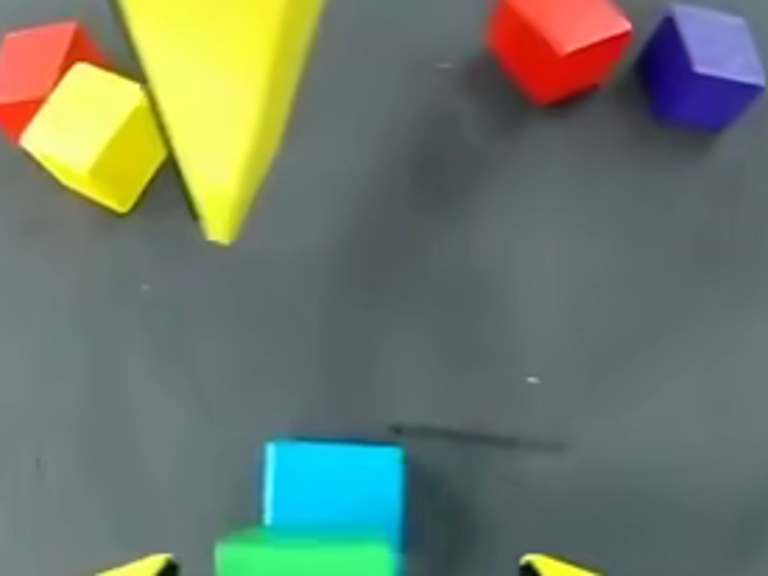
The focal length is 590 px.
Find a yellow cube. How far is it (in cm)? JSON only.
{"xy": [93, 138], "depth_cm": 13.9}
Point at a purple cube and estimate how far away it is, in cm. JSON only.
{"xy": [702, 65], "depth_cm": 14.3}
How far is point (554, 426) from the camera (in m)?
0.157
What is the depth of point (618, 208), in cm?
16.7
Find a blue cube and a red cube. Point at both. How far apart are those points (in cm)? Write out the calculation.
Blue cube: at (330, 487), depth ≈ 12.5 cm
Red cube: at (559, 37), depth ≈ 14.5 cm
Gap across the image ≈ 13.4 cm
Depth gap = 14.5 − 12.5 = 2.0 cm
Total distance = √(gap across the image² + depth gap²) = √(13.4² + 2.0²) = 13.5 cm
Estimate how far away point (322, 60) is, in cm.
17.7
